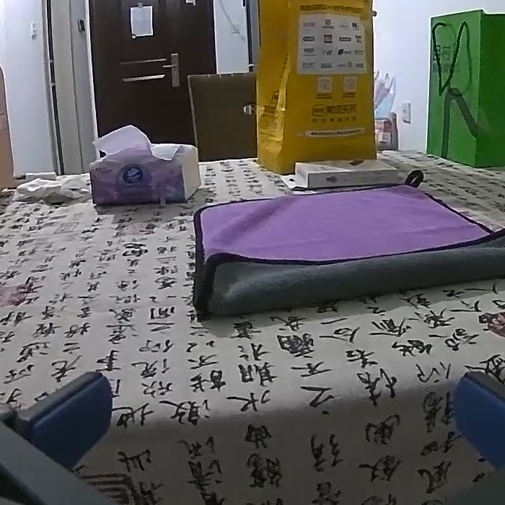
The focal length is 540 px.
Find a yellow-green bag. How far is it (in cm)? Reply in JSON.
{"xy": [314, 71], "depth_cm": 80.0}
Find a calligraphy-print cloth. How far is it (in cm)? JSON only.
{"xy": [317, 413], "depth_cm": 27.0}
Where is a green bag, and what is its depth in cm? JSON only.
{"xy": [474, 87], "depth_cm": 84.8}
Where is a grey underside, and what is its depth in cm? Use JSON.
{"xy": [242, 286], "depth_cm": 37.9}
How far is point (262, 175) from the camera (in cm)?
85.5
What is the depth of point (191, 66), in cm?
477.3
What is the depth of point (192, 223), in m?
0.604
